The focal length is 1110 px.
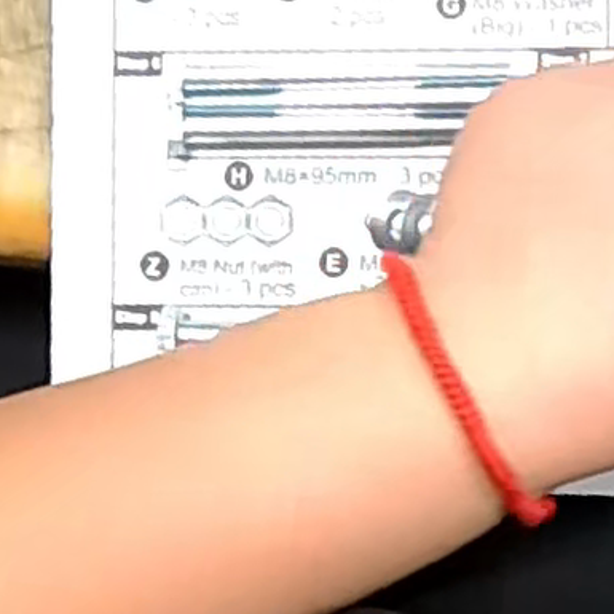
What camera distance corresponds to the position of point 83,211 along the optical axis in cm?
33.5

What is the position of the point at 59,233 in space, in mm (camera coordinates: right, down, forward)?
(-73, -22, 334)

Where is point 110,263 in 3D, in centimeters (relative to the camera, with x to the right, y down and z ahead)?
(-5.8, -1.3, 33.4)

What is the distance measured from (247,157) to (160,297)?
4.9cm

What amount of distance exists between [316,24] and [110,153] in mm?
72

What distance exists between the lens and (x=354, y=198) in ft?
1.07

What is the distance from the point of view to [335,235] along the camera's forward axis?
1.074ft

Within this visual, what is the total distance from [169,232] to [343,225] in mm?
52

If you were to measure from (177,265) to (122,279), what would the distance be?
0.056 feet

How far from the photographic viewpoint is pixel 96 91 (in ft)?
1.09

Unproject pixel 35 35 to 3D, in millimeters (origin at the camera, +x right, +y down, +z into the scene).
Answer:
(-83, -83, 342)

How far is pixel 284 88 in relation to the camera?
1.059ft

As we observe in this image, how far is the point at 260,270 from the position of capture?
13.00 inches

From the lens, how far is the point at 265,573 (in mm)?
232

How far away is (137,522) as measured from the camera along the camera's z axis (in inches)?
9.33

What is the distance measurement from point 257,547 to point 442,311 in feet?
0.20

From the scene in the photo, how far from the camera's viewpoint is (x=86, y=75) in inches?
13.04
